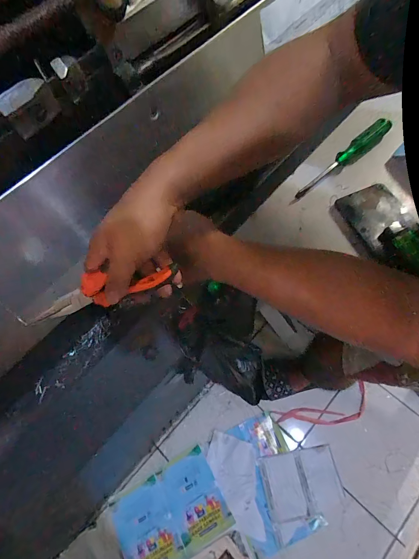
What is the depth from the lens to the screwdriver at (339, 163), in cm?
40.1
